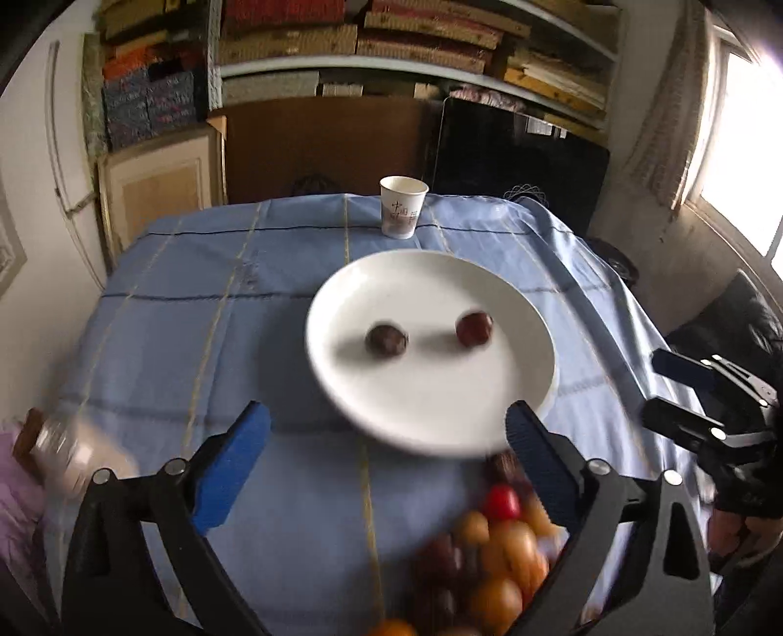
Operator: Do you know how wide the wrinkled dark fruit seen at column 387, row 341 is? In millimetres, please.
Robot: Approximately 38 mm.
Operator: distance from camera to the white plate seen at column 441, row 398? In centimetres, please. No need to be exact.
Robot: Depth: 27 cm.
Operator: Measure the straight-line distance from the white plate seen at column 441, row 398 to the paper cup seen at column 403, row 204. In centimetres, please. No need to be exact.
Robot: roughly 28 cm
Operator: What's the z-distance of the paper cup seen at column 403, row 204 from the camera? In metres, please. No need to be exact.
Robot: Maybe 0.41 m.
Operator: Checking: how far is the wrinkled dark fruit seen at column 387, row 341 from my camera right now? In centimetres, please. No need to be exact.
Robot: 28 cm or so.
